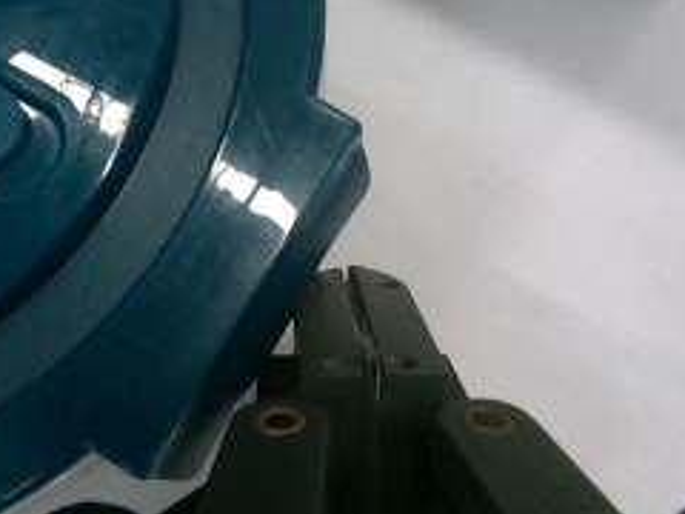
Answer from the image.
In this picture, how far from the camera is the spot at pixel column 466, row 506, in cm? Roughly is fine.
6 centimetres

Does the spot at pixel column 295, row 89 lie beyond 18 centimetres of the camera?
No

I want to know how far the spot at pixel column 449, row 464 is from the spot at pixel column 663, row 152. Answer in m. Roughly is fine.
0.12 metres

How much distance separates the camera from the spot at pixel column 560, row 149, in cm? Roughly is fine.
16 centimetres

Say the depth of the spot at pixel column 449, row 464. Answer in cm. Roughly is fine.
7 centimetres

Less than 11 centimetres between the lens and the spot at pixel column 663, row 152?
No

